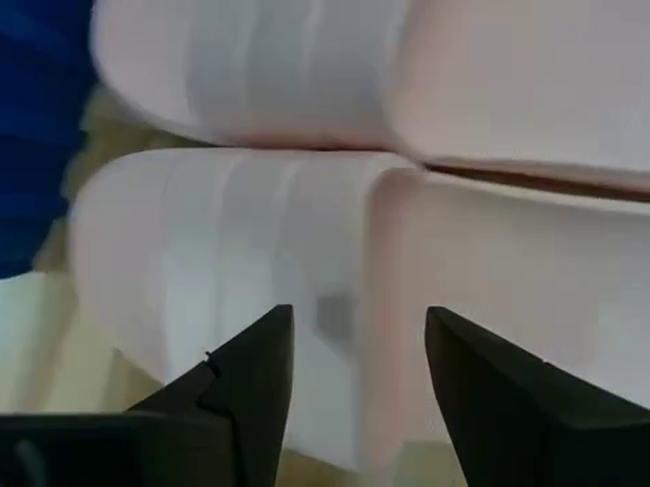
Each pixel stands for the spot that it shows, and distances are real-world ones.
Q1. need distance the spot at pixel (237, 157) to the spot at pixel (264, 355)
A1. 10 centimeters.

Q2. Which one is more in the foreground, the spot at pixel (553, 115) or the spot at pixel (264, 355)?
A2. The spot at pixel (264, 355).

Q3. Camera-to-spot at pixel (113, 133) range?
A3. 21 centimeters.

